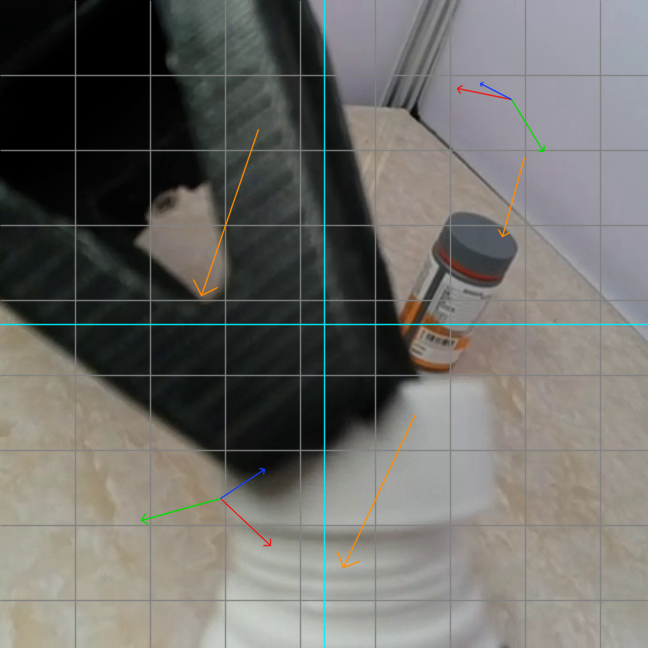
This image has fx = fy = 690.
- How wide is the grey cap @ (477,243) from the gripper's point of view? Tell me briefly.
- Probably around 4.9 cm.
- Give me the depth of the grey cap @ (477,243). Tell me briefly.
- Estimated at 43.8 cm.
